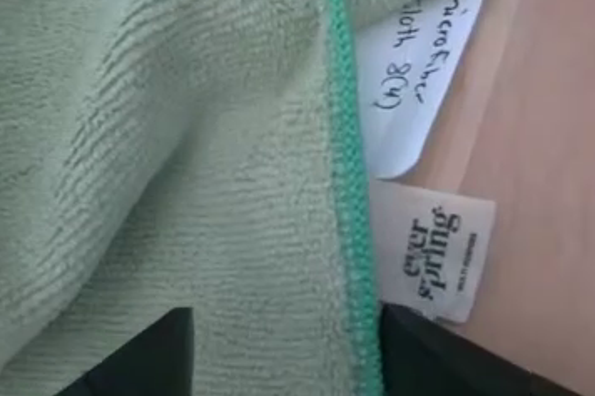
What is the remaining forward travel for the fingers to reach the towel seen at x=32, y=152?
Around 22 mm
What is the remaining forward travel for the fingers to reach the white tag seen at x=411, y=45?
Around 16 mm
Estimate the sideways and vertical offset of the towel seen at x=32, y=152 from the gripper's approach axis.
56 mm to the left and 33 mm up
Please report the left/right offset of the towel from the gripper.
56 mm to the left
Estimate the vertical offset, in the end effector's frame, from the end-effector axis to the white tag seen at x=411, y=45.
55 mm up
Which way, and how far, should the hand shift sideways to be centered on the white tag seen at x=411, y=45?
23 mm to the right
